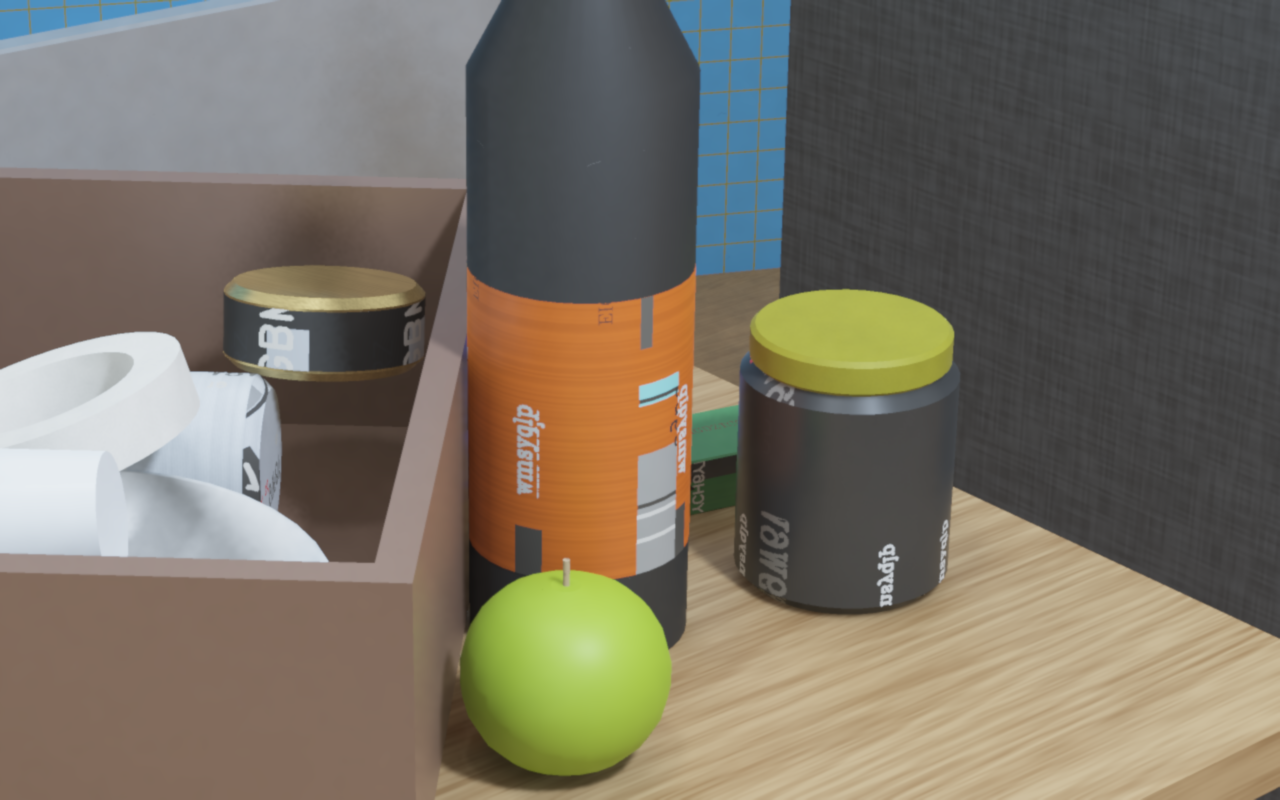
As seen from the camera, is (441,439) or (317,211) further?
(317,211)

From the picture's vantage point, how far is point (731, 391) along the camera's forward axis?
1.404 meters

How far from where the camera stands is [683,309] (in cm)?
111.0

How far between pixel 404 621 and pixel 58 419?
8.11 inches

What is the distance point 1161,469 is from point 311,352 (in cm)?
63.3

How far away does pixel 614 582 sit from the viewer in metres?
1.070

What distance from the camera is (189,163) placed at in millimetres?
3280

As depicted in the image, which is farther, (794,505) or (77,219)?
(77,219)

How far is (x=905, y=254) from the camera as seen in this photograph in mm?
1783

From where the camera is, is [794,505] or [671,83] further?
[794,505]

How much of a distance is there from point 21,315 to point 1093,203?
0.630 m

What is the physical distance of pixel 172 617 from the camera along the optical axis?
3.141ft

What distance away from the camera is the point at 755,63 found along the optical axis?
3.787 meters

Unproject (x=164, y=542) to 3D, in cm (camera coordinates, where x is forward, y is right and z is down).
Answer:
(114.1, -18.6, 5.6)

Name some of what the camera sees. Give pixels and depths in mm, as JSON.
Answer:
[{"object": "can", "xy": [324, 323], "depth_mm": 1201}]

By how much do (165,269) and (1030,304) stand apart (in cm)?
58.9

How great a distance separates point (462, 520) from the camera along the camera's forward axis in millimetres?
1151

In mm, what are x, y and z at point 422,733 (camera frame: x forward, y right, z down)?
(1000, -74, 114)
